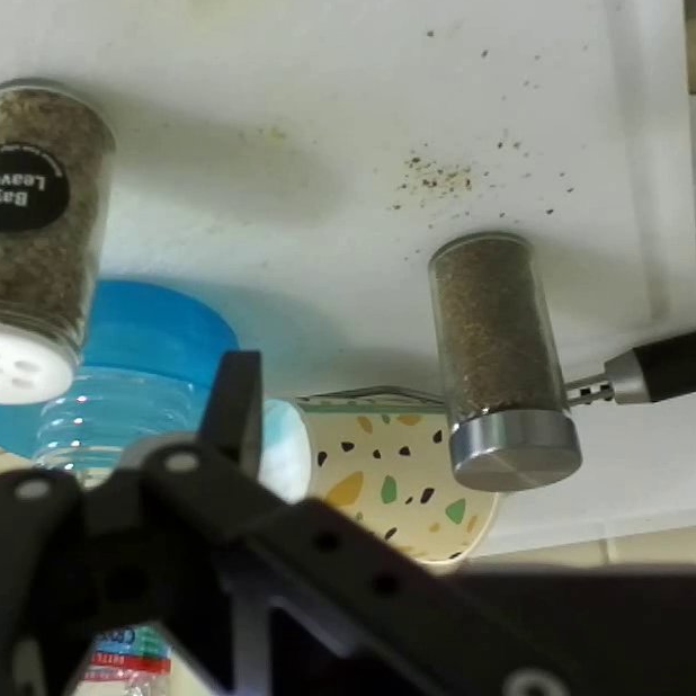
Where should a robot be, right or left of the silver lid, to push it away from the side edge of the picture it's nearest?
right
To drag the silver lid toward the middle of the image, which side of it do you hold, left or right?
left
